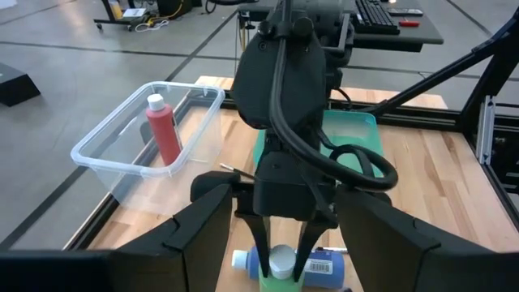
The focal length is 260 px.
<question>Forward distance along the gripper's axis, fingertips to the green bottle seen at 278,262 (inches)? Digits only.</question>
<answer>4.2</answer>
<question>To get my fingers lined up with the red bottle seen at 159,110, which way and how far do I move sideways (inches)? Digits only. Use signs: + is right.</question>
<answer>-8.1</answer>
<question>Guess how far the red bottle seen at 159,110 is from the lens. Give it in inches. Digits only.</question>
<answer>19.5</answer>
